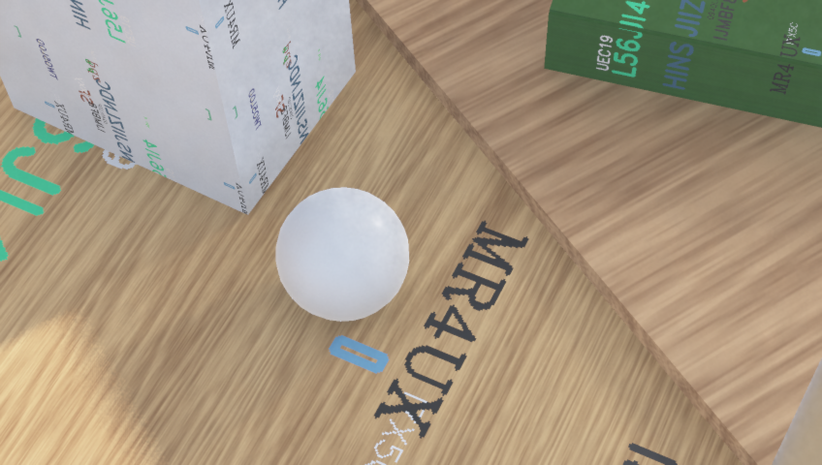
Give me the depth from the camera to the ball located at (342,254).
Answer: Approximately 37.7 centimeters.
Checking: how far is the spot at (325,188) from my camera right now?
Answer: Approximately 43.5 centimeters.
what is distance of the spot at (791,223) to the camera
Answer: Approximately 41.3 centimeters.
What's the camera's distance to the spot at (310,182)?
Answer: Approximately 43.7 centimeters.
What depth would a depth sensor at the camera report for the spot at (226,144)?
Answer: Approximately 40.0 centimeters.
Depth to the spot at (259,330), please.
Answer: Approximately 40.6 centimeters.
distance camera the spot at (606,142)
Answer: Approximately 43.3 centimeters.
